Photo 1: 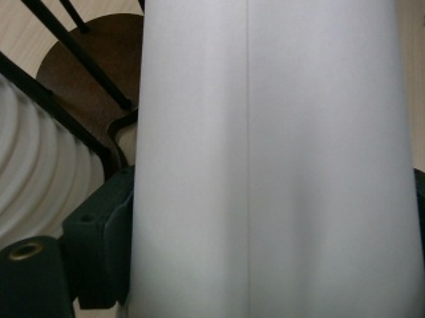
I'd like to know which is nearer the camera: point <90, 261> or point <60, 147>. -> Point <90, 261>.
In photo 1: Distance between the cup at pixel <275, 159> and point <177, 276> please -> 2.9 cm.
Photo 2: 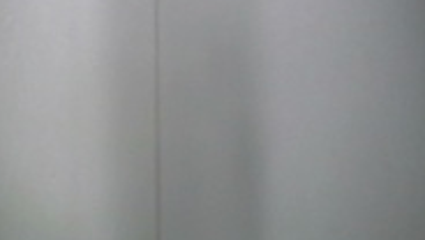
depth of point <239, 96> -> 5.4 cm.
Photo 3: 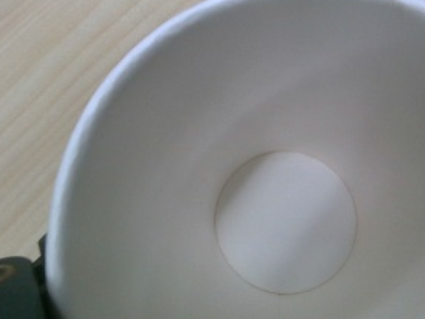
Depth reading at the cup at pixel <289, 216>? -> 12.7 cm.
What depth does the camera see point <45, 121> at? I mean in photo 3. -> 16.2 cm.
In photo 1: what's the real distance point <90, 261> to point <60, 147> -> 10.0 cm.
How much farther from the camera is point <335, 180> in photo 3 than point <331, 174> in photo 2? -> 6.8 cm.
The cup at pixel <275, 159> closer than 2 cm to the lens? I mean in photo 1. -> No.
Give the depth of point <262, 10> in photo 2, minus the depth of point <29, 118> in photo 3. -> -10.9 cm.
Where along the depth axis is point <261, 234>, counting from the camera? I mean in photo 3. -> 12.7 cm.
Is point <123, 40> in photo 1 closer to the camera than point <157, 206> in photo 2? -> No.
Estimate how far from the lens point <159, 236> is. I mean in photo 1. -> 5.9 cm.
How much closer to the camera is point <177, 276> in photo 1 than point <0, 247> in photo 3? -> 10.0 cm.
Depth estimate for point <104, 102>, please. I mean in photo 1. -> 20.5 cm.
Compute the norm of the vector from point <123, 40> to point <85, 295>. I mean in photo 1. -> 20.7 cm.
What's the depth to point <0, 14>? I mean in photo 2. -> 5.7 cm.
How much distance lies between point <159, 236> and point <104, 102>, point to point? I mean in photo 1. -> 16.9 cm.
